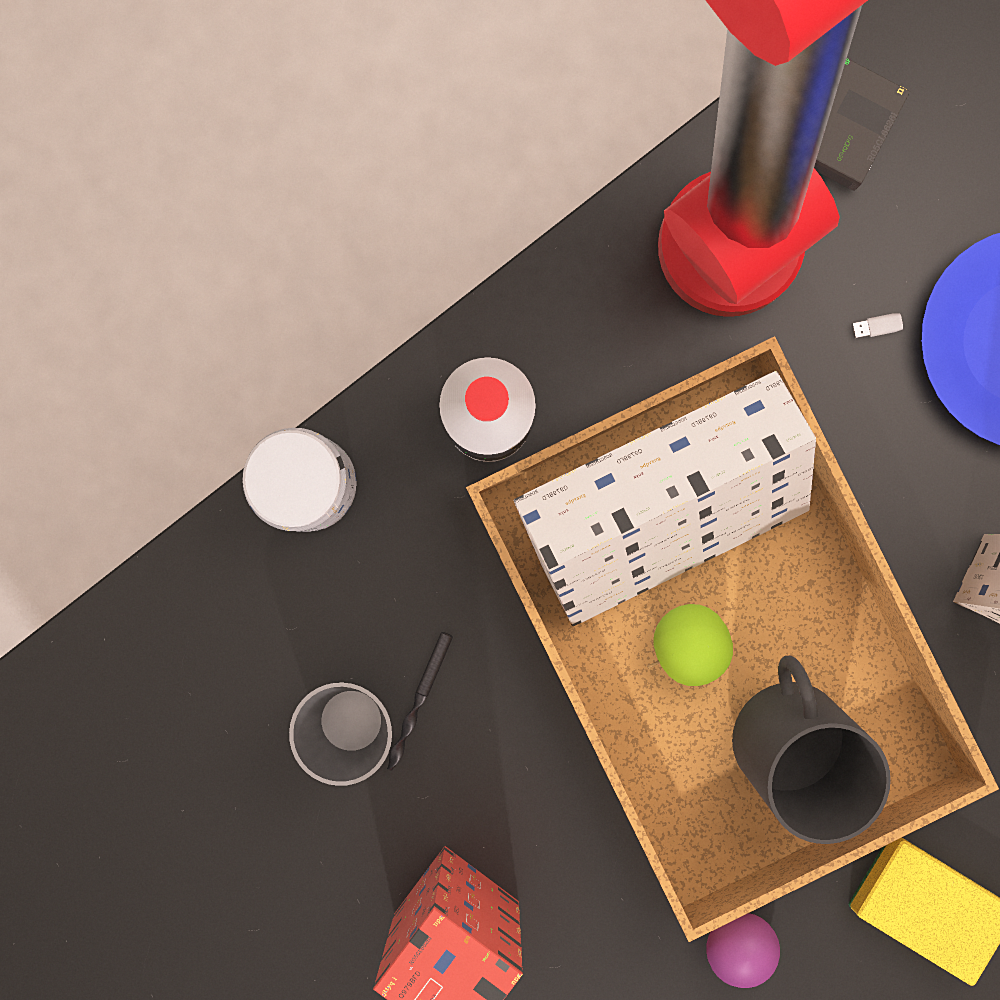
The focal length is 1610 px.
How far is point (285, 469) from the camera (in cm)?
117.7
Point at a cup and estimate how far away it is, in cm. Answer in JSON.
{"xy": [340, 734], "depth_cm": 128.1}
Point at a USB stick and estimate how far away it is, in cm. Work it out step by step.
Location: (878, 325)
Edges: (853, 330), (901, 321)
Span in pixels = sqrt((901 - 853)**2 + (330 - 321)**2) = 49 px
Physical span ~ 3.9 cm
Depth = focal length * physical span / span in pixels = 1610 * 3.9 / 49 = 128.1 cm
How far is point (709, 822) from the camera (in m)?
1.281
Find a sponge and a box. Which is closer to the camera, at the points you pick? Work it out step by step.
Sponge: at (930, 909), depth ~ 124.6 cm
Box: at (672, 498), depth ~ 112.2 cm
Comparison: 112.2 < 124.6
Answer: box
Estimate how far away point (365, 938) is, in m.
1.282
